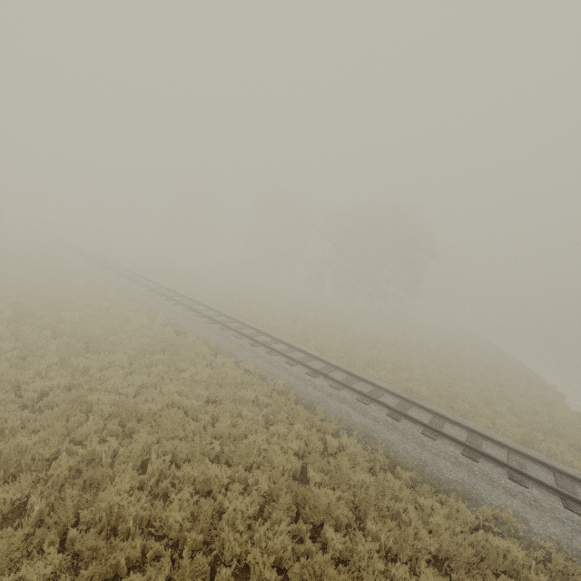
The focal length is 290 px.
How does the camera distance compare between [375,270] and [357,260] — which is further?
[357,260]

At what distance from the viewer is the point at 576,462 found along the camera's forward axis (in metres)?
10.8

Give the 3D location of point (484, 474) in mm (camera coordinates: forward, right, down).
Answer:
(8477, 5655, 5364)

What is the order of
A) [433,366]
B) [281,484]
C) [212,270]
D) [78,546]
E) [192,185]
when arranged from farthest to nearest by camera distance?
[192,185]
[212,270]
[433,366]
[281,484]
[78,546]

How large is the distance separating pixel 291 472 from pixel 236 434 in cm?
170

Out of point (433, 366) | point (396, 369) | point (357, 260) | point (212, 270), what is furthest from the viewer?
point (212, 270)

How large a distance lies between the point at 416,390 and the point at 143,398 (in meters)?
11.7

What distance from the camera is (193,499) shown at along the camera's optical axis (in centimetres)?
571

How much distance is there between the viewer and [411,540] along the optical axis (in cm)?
583

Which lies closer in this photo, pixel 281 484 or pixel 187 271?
pixel 281 484

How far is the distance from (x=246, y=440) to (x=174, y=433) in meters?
1.91

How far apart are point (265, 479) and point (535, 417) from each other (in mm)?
15355

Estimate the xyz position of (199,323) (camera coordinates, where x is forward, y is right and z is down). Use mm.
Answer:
(16625, -5221, 1896)

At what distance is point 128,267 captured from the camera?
31.2 meters

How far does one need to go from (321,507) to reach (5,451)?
6.29 m

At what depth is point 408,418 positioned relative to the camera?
10.6 m

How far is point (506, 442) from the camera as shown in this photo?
11055 mm

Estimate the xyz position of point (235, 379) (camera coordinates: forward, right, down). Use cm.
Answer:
(1145, -216, 349)

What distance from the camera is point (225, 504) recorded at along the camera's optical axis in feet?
18.3

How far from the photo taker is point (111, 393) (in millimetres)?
8664

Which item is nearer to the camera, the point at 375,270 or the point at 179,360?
the point at 179,360

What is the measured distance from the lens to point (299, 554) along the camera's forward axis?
5375mm
